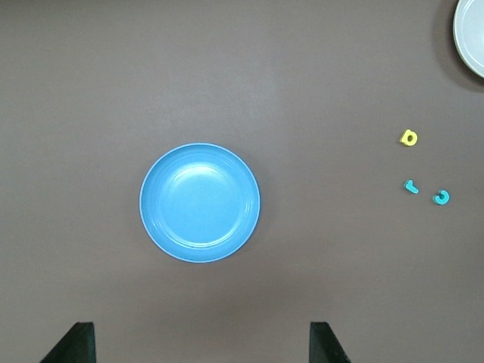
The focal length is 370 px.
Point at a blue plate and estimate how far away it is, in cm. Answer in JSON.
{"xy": [199, 197], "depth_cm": 61.7}
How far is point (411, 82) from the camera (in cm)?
62.4
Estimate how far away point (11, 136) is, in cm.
60.8
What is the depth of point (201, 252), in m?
0.617
